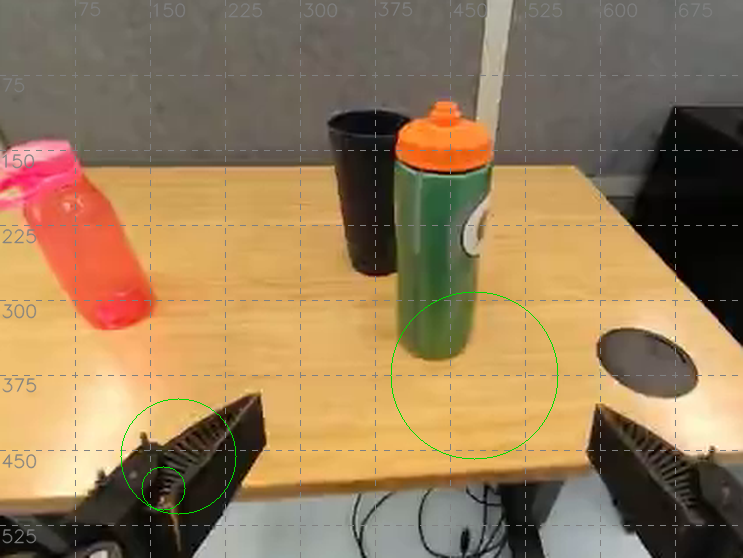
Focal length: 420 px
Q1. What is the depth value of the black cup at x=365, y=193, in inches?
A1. I'd estimate 16.7 in.

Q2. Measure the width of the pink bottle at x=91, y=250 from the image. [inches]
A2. Looks like 2.8 in.

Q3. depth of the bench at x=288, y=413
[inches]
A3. The bench at x=288, y=413 sits about 13.6 in away.

